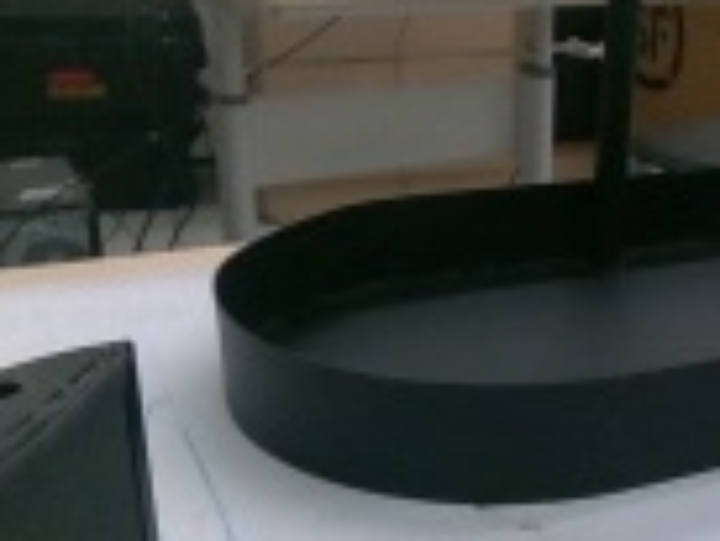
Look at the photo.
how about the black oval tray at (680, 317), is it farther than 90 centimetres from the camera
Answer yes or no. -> no
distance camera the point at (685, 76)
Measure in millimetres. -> Its depth is about 2466 millimetres.
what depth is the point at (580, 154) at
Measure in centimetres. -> Approximately 281.3 centimetres.
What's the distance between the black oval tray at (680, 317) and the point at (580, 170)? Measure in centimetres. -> 251.2 centimetres or so.
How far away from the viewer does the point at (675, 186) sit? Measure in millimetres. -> Approximately 418 millimetres.
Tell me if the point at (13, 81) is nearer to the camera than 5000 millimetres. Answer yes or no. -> yes
